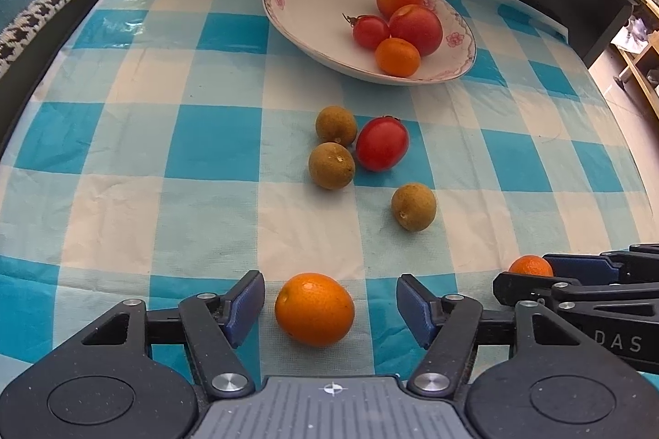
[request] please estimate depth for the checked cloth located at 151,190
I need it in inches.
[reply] 6.9 in
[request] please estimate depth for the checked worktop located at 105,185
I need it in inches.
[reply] 6.7 in
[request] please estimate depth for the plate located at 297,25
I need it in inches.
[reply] 10.0 in
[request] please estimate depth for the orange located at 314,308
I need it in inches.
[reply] 5.4 in
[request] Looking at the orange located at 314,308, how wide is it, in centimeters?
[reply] 3.5 cm
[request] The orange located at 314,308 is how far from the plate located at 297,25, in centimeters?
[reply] 22.3 cm
